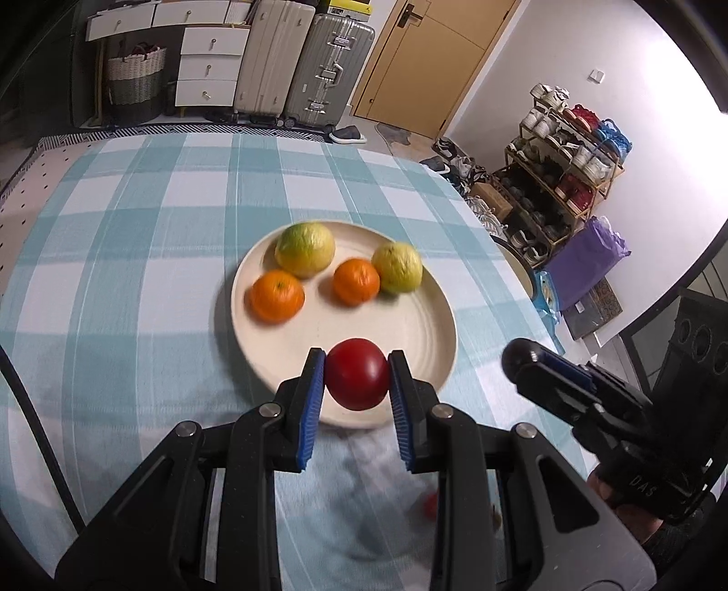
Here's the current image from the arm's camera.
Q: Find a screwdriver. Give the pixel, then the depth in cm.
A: Not in this picture
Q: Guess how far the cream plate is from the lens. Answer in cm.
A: 29.5cm
